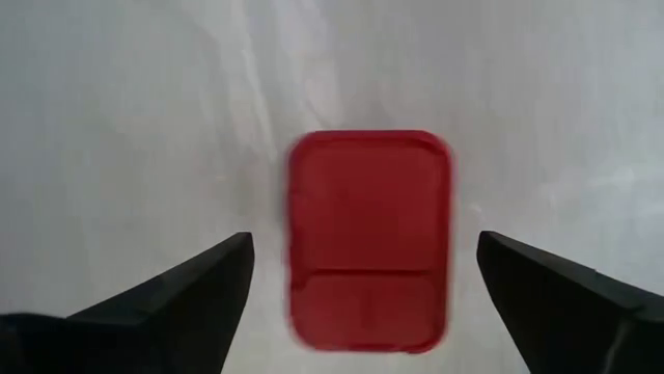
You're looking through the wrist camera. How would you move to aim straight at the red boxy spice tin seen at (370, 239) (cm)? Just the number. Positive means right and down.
+0.0, -0.4
